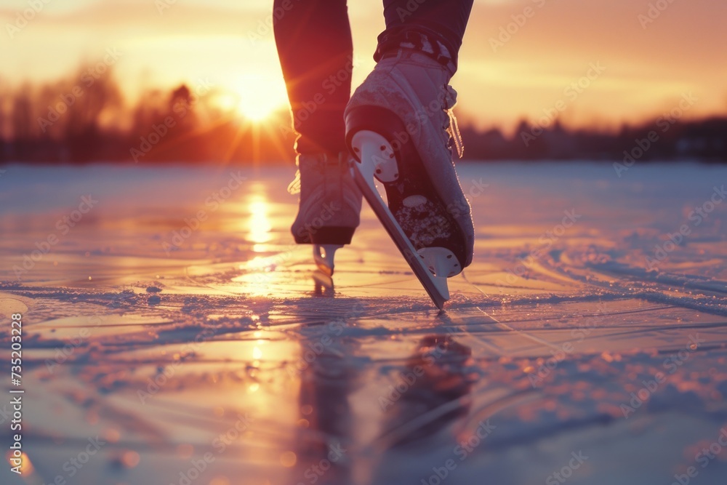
true length of the ice skate at pixel (413,165) (cm) = 30
